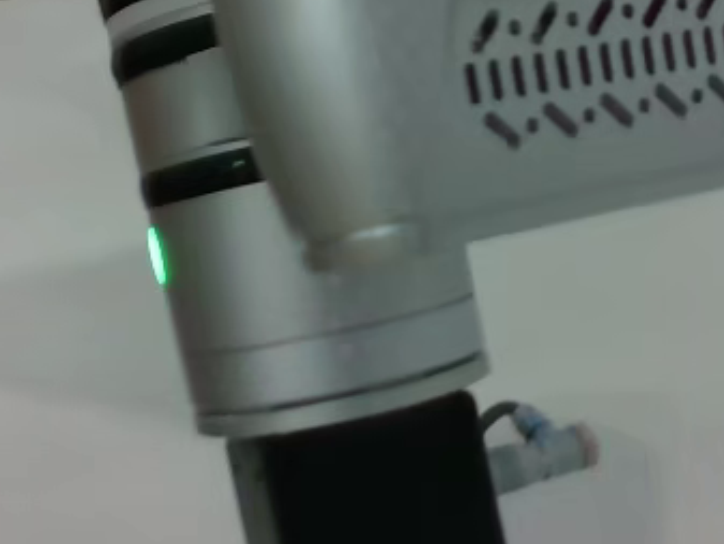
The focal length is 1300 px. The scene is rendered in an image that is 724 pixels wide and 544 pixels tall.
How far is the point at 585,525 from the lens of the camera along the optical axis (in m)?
0.420

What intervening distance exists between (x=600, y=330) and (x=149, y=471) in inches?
6.99

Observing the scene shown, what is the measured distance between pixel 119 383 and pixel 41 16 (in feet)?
1.110

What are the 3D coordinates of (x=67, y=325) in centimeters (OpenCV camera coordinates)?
(-11.7, 2.1, 51.9)

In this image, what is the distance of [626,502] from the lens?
427 mm

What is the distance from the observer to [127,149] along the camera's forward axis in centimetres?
62.8

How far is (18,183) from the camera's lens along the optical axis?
0.607 metres

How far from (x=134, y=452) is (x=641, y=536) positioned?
17.5cm

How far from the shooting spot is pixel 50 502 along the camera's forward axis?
442 mm

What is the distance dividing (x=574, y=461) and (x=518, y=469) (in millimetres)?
20

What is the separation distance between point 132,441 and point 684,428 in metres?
0.194

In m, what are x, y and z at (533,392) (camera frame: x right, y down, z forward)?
(0.062, 0.044, 0.472)

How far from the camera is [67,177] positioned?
1.996ft

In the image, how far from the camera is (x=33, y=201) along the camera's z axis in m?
0.594

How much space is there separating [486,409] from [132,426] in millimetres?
127

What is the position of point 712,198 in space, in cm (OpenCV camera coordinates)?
(15.3, -3.2, 56.6)

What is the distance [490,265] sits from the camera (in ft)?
1.759

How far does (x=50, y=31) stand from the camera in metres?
0.738
